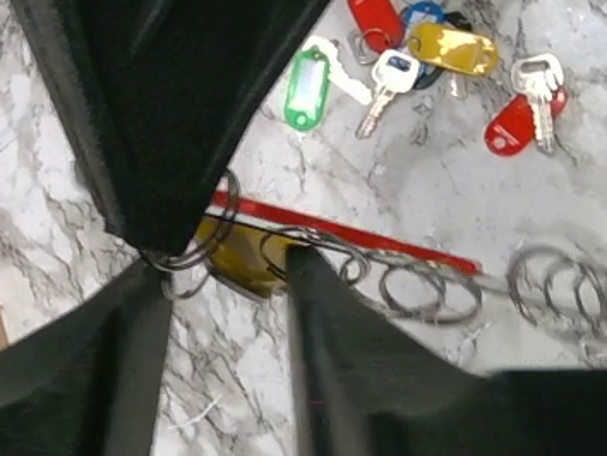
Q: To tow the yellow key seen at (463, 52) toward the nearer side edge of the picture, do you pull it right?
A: Yes.
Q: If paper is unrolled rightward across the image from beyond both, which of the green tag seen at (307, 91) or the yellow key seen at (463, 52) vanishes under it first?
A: The green tag.
